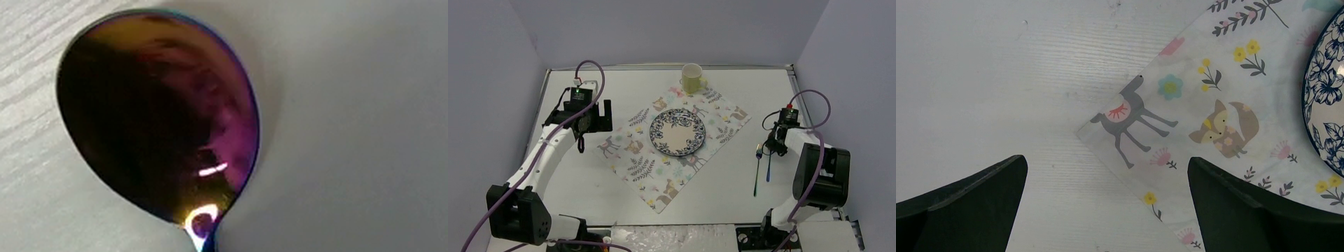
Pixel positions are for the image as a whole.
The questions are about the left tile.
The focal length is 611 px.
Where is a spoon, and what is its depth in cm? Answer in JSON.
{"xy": [159, 116], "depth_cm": 12.6}
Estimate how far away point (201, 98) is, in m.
0.125
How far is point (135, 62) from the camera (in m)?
0.123
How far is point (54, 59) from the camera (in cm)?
13.4
